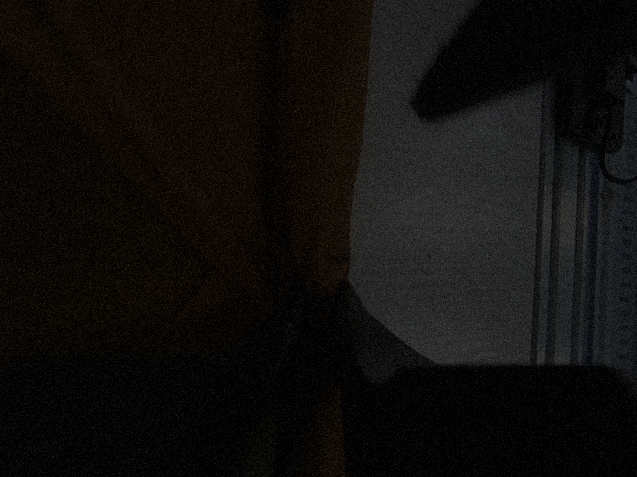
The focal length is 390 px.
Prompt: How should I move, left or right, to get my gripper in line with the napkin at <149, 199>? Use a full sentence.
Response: With the gripper as reference, the napkin at <149, 199> sits to the left.

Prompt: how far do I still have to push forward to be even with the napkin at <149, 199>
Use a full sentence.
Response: Along the tool axis, the napkin at <149, 199> sits beyond the tool tip by 7 mm.

